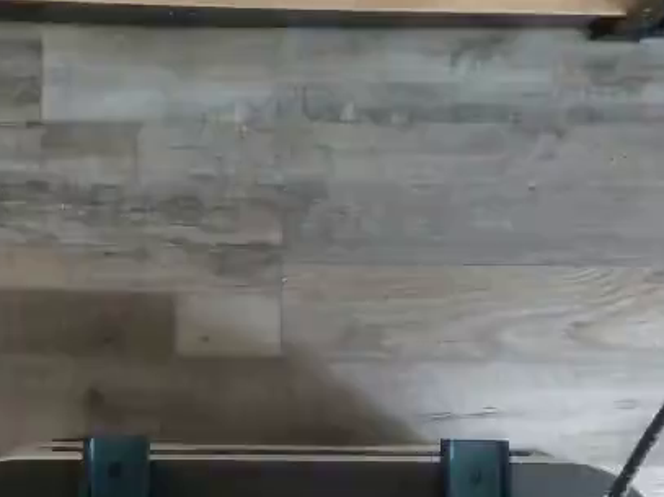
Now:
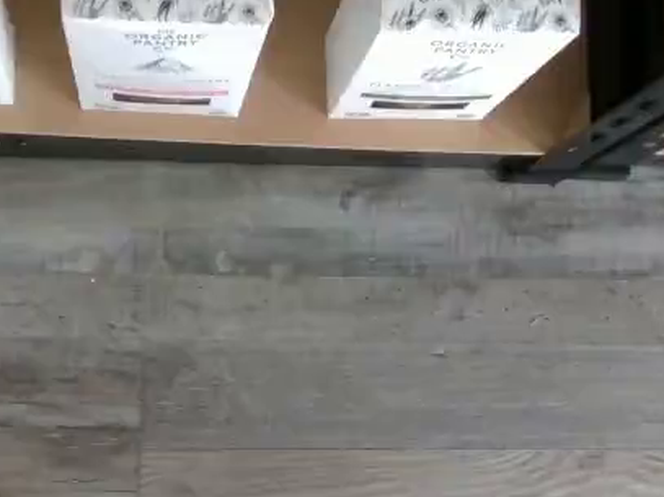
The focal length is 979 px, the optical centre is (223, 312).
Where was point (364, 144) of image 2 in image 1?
[471, 8]
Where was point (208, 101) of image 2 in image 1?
out of view
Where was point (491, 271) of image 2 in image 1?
[579, 117]
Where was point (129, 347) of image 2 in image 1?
[274, 182]
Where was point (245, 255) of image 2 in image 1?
[370, 106]
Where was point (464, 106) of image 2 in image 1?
out of view
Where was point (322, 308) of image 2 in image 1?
[432, 150]
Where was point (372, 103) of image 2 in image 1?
out of view
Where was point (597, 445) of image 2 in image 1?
[663, 263]
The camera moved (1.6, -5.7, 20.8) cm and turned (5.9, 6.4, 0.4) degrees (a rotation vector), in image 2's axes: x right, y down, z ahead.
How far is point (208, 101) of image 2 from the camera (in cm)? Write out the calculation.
In image 1: out of view, so can't triangulate
Estimated depth ≈ 71.3 cm
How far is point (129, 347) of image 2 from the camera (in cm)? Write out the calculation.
In image 1: (274, 182)
Lens distortion: small
Without the rotation = (274, 182) rotated by (-5.9, -6.4, -0.4) degrees = (164, 284)
Parallax in y = 284 - 347 = -63 px
Pixels from centre = 284 - 312 = -28 px
Depth = (focal length · move down - pixels from centre · move ahead) / parallax = (979 · (-5.7) - (-28) · 20.8) / (-63) = (-5580.3 - (-582.4)) / (-63) = -4997.9 / (-63) = 79.3 cm
